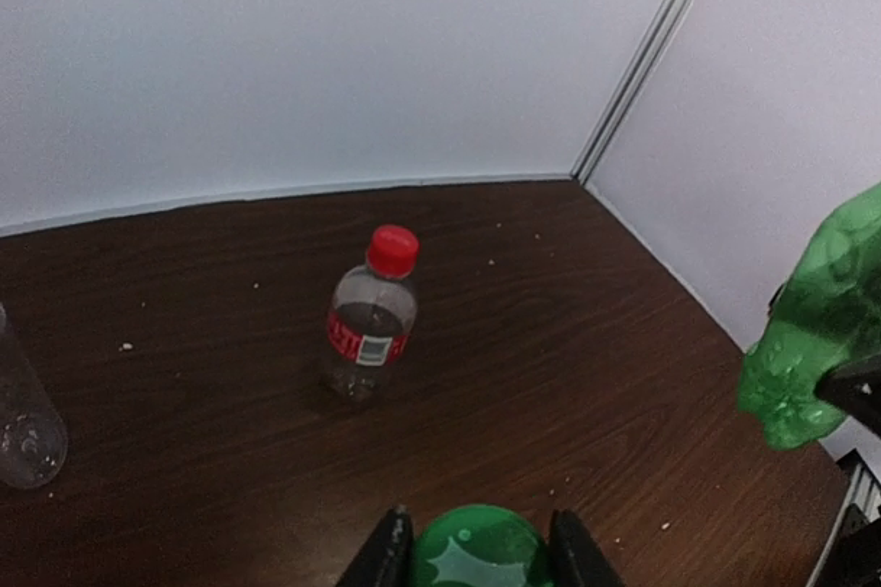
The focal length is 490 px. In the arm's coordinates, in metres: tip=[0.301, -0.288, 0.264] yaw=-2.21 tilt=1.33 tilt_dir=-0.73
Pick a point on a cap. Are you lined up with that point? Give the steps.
Cap: pixel (481, 561)
Where the gripper would land, going straight down: (480, 532)
Error right in the image ≈ -0.004 m
Error up in the image ≈ -0.010 m
Image right, in the arm's axes = (cos(yaw), sin(yaw)) = (cos(-2.21), sin(-2.21)) = (-0.597, -0.803)
Image up, in the arm's axes = (-sin(yaw), cos(yaw)) = (0.803, -0.597)
Move = error right × image right + error up × image up = -0.004 × (-0.597, -0.803) + (-0.010) × (0.803, -0.597) = (-0.006, 0.009) m
New position = tip + move = (0.301, -0.288) + (-0.006, 0.009) = (0.295, -0.279) m
Length of the move = √((-0.006)² + 0.009²) = 0.011 m
Lined up (within 0.02 m)? 0.011 < 0.02, so yes
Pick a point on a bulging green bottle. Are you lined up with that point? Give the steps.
Bulging green bottle: pixel (849, 302)
Where the gripper would land, going straight down: (480, 532)
Error right in the image ≈ 0.111 m
Error up in the image ≈ 0.059 m
Image right, in the arm's axes = (cos(yaw), sin(yaw)) = (cos(-2.21), sin(-2.21)) = (-0.597, -0.803)
Image up, in the arm's axes = (-sin(yaw), cos(yaw)) = (0.803, -0.597)
Move = error right × image right + error up × image up = 0.111 × (-0.597, -0.803) + 0.059 × (0.803, -0.597) = (-0.019, -0.124) m
New position = tip + move = (0.301, -0.288) + (-0.019, -0.124) = (0.282, -0.412) m
Length of the move = √((-0.019)² + (-0.124)²) = 0.125 m
Lined up (within 0.02 m)? 0.125 ≥ 0.02, so no
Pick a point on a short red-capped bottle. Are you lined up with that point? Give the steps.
Short red-capped bottle: pixel (373, 302)
Where the gripper would land, going straight down: (480, 532)
Error right in the image ≈ -0.029 m
Error up in the image ≈ 0.197 m
Image right, in the arm's axes = (cos(yaw), sin(yaw)) = (cos(-2.21), sin(-2.21)) = (-0.597, -0.803)
Image up, in the arm's axes = (-sin(yaw), cos(yaw)) = (0.803, -0.597)
Move = error right × image right + error up × image up = -0.029 × (-0.597, -0.803) + 0.197 × (0.803, -0.597) = (0.176, -0.094) m
New position = tip + move = (0.301, -0.288) + (0.176, -0.094) = (0.477, -0.382) m
Length of the move = √(0.176² + (-0.094)²) = 0.200 m
Lined up (within 0.02 m)? 0.200 ≥ 0.02, so no
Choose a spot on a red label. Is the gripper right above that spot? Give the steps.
Red label: pixel (371, 352)
Where the gripper would land, going straight down: (480, 532)
Error right in the image ≈ -0.021 m
Error up in the image ≈ 0.186 m
Image right, in the arm's axes = (cos(yaw), sin(yaw)) = (cos(-2.21), sin(-2.21)) = (-0.597, -0.803)
Image up, in the arm's axes = (-sin(yaw), cos(yaw)) = (0.803, -0.597)
Move = error right × image right + error up × image up = -0.021 × (-0.597, -0.803) + 0.186 × (0.803, -0.597) = (0.162, -0.094) m
New position = tip + move = (0.301, -0.288) + (0.162, -0.094) = (0.463, -0.382) m
Length of the move = √(0.162² + (-0.094)²) = 0.187 m
Lined up (within 0.02 m)? 0.187 ≥ 0.02, so no
